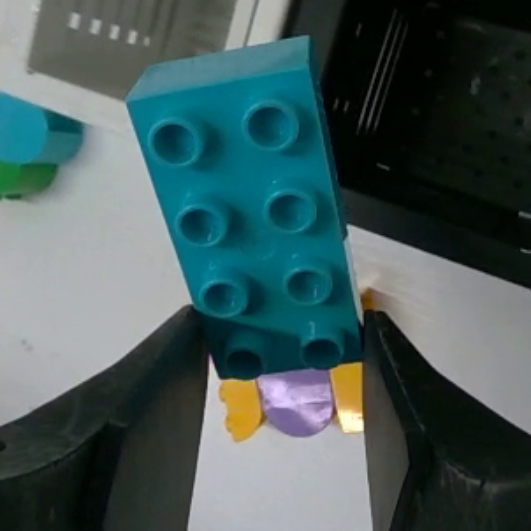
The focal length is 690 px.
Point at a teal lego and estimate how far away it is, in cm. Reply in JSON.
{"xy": [234, 143], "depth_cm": 12.0}
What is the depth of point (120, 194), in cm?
38.8
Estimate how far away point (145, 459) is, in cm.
9.1
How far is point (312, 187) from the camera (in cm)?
12.4
